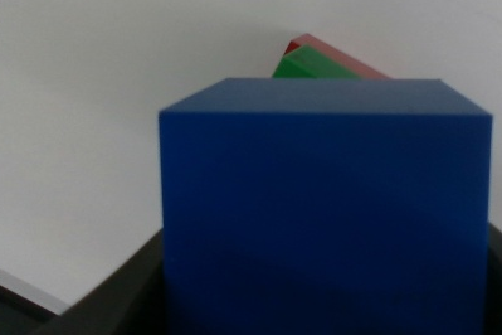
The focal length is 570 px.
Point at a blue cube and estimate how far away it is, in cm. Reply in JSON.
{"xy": [326, 171], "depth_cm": 8.8}
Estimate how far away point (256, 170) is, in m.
0.09
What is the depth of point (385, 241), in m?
0.09
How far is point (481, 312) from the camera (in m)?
0.09
